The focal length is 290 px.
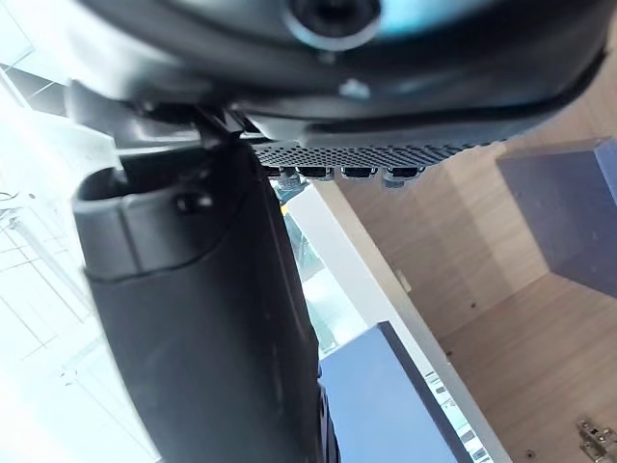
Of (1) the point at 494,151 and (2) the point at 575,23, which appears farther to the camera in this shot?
(1) the point at 494,151

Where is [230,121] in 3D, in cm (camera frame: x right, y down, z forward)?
(-1.5, -2.1, 5.3)

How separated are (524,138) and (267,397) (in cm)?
61.7

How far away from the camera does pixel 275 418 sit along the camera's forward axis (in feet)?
0.205

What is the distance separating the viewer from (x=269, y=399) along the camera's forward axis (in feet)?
0.197

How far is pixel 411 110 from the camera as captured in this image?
2.02 inches

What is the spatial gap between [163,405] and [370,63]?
69mm

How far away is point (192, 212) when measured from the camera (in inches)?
1.89

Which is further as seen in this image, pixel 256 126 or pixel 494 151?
pixel 494 151

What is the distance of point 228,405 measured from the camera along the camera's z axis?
0.055 metres

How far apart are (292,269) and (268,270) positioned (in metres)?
0.018

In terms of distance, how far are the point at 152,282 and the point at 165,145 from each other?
0.93 inches

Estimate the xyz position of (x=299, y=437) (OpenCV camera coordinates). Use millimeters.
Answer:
(-4, 49, 72)

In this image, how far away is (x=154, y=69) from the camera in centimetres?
4.4

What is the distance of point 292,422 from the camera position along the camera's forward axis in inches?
2.68

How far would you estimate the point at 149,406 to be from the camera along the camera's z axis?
0.054 meters

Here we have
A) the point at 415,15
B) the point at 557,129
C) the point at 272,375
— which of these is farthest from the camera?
the point at 557,129

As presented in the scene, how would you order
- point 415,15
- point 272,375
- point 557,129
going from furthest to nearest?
point 557,129 → point 272,375 → point 415,15

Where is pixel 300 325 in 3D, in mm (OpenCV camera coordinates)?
(-4, 24, 78)

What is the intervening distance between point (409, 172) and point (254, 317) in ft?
0.258

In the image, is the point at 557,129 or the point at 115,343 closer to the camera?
the point at 115,343

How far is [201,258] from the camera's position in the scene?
0.160ft

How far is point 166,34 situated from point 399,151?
2.22 inches
